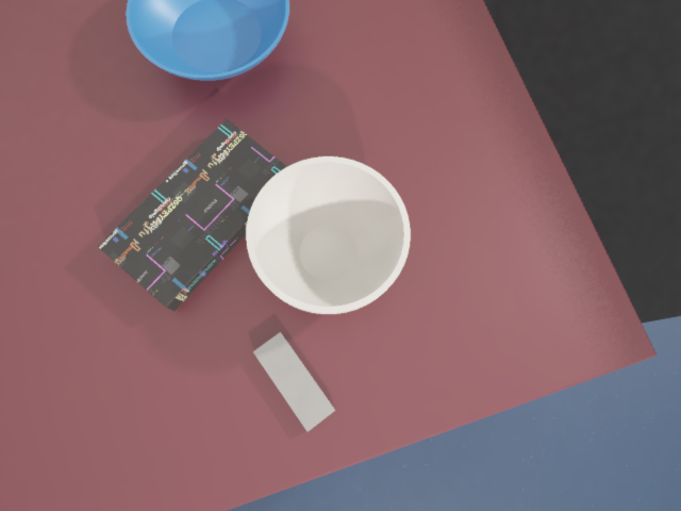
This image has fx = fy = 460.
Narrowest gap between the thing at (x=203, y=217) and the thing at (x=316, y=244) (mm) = 16
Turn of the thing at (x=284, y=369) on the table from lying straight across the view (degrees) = 53
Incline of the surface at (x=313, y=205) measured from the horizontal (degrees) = 49
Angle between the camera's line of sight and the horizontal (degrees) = 75
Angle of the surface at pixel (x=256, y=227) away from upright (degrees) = 10
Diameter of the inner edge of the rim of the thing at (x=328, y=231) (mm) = 114
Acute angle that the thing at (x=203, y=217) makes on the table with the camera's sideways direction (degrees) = 50
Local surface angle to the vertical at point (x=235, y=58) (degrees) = 90
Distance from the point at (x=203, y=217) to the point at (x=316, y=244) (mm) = 99
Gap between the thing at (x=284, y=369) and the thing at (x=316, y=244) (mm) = 34
